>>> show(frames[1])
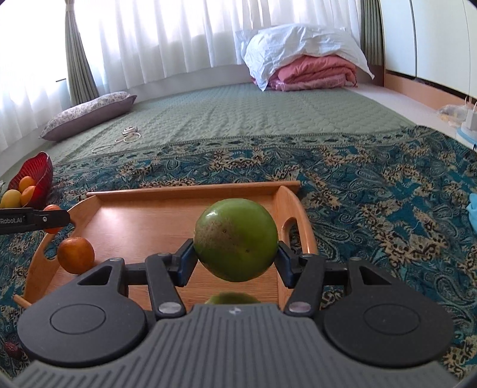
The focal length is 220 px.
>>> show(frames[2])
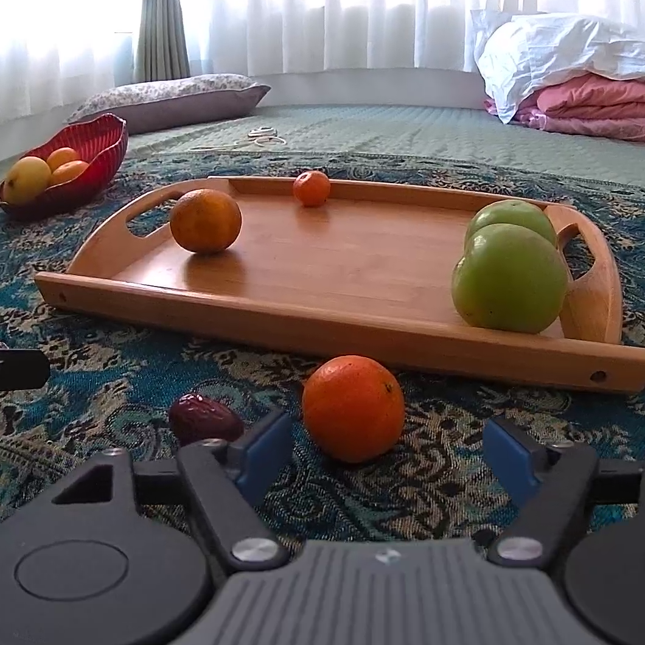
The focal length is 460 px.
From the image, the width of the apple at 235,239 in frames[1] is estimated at 5 cm.
